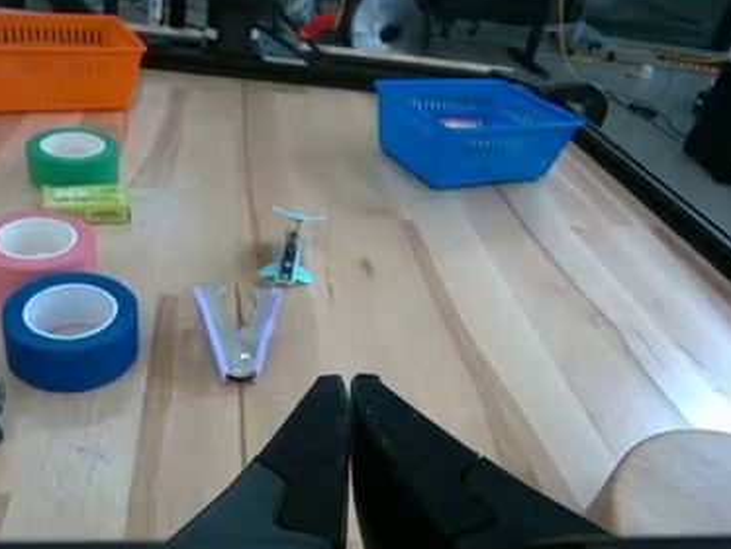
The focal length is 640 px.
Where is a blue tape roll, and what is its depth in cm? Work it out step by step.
Position in the image: (71, 314)
Endpoints: (4, 332), (138, 332)
Span in pixels = 138 - 4 = 134 px
Actual span: about 5.6 cm
Depth = focal length * actual span / span in pixels = 640 * 5.6 / 134 = 26.7 cm
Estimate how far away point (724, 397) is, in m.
0.346
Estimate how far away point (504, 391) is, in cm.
32.6
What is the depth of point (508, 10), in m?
3.696
